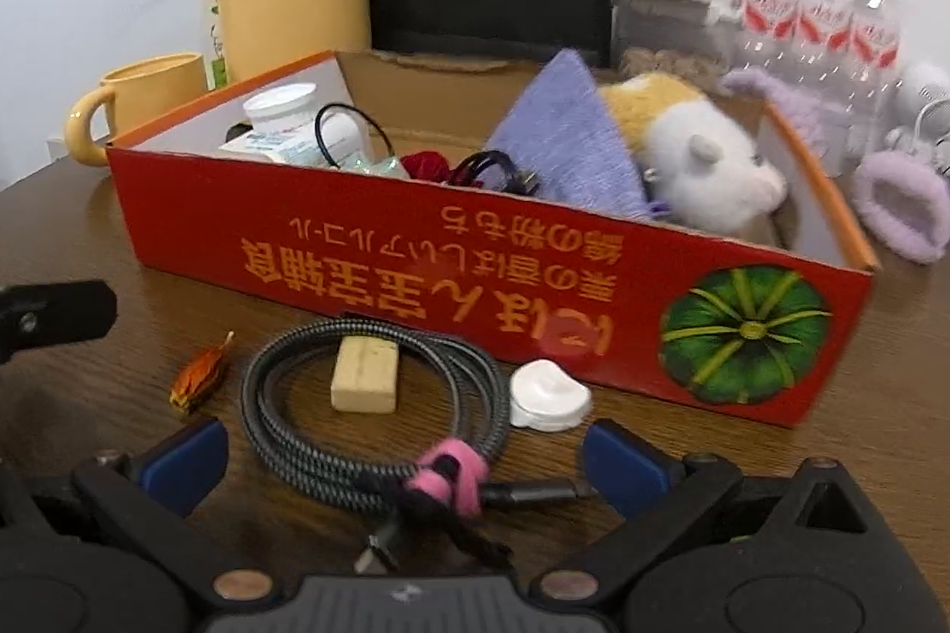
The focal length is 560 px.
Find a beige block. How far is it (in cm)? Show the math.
Location: (365, 384)
Opposite edges: (332, 373), (397, 376)
Size in the image = √((397 - 332)² + (376 - 373)²) = 65 px
Actual size ≈ 2.2 cm
Depth = focal length × actual size / size in the image = 560 × 2.2 / 65 = 19.0 cm
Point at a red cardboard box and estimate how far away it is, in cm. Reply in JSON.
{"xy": [407, 267], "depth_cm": 19.6}
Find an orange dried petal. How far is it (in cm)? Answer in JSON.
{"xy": [200, 376], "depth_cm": 18.9}
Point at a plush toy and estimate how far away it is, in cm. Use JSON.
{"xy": [697, 156], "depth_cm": 19.3}
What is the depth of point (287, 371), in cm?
20.2
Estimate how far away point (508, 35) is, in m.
0.476
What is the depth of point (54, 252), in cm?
29.8
